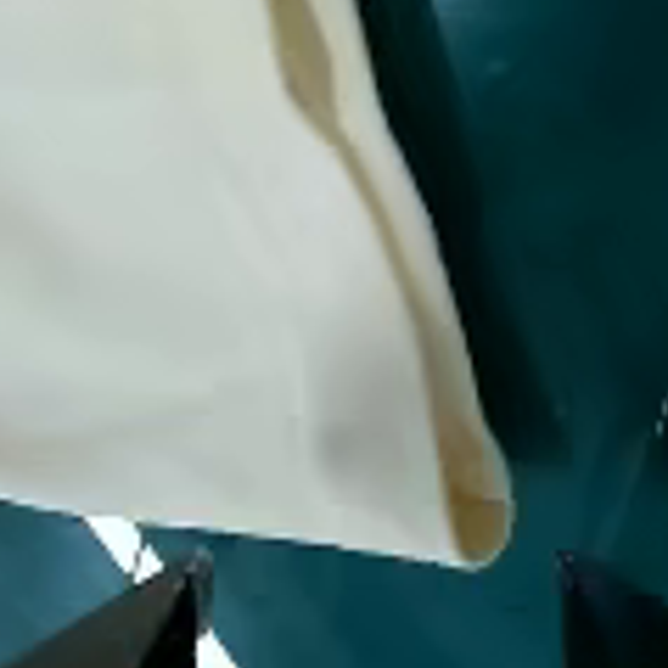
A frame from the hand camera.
Between point [625, 642] and point [406, 42], the one closer to the camera is point [625, 642].
Between point [524, 485] and point [592, 261], the one closer to the camera is point [592, 261].
Between point [597, 451] and point [87, 109], the one closer to the camera is point [87, 109].
The image puts point [648, 378] at a depth of 19 cm.
